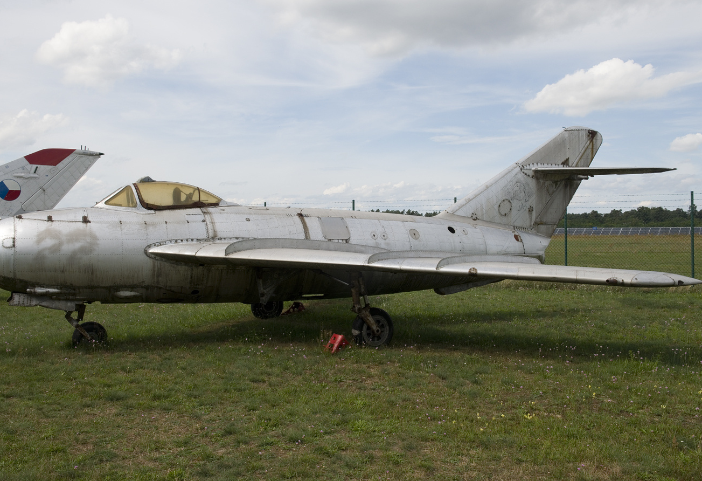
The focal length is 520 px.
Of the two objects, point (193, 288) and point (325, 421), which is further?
point (193, 288)

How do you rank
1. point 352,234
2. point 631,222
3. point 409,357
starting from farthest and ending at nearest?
1. point 631,222
2. point 352,234
3. point 409,357

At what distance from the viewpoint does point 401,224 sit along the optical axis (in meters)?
10.9

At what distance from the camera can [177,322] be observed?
11.0 meters

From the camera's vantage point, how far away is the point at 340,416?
5.68m

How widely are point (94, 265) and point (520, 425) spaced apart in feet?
21.3

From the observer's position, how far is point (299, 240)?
370 inches

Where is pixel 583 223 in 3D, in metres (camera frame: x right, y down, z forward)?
(8.45, -0.62, 18.99)

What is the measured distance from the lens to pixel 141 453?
185 inches

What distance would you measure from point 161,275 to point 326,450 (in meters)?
4.88

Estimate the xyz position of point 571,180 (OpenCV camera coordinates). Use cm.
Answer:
(530, -144, 1250)

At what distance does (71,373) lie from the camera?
7106 millimetres

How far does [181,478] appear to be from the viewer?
420cm

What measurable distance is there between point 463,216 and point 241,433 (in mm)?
8281

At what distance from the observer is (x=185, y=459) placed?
456 cm

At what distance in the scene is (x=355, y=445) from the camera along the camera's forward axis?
16.1 feet

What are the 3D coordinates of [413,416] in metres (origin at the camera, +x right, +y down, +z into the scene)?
(0.68, 1.93, 5.68)

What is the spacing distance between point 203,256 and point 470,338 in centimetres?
506

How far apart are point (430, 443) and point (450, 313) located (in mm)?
7663

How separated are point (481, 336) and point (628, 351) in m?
2.45

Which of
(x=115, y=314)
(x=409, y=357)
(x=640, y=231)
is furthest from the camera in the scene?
(x=640, y=231)

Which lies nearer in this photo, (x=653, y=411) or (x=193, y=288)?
(x=653, y=411)

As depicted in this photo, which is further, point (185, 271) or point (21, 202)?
point (21, 202)
